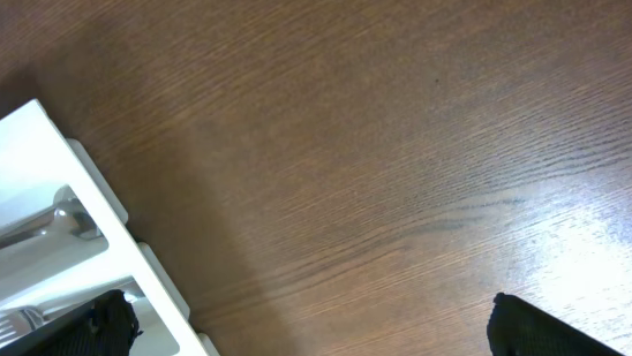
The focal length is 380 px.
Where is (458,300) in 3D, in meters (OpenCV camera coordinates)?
(0.120, 0.103, 0.318)

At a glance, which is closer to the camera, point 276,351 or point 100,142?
point 100,142

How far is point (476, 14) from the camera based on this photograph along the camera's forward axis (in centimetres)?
25.6

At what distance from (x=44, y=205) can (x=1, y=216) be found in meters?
0.043

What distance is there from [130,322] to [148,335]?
0.893 ft

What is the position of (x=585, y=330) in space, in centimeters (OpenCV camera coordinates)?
(22.2, 12.6, 31.1)

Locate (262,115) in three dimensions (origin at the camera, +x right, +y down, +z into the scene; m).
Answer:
(-0.042, -0.049, 0.293)

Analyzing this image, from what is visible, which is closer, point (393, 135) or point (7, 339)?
point (393, 135)

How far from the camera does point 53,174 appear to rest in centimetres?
31.3

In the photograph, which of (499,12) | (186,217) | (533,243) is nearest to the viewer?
(499,12)

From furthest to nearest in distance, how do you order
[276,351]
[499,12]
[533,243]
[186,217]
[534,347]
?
[276,351] > [186,217] > [533,243] > [499,12] > [534,347]

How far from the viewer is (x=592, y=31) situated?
25.2 centimetres

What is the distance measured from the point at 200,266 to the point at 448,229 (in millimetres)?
218

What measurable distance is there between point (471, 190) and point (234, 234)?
0.198 m

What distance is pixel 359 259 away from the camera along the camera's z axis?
1.044 ft

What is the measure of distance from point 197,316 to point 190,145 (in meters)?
0.166

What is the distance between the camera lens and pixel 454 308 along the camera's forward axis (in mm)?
320

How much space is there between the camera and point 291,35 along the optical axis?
274mm

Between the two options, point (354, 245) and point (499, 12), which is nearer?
point (499, 12)

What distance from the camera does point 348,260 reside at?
0.320 metres

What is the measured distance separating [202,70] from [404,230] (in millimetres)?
205

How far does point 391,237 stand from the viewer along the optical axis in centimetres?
31.0

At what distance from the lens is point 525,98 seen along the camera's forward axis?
0.880 ft
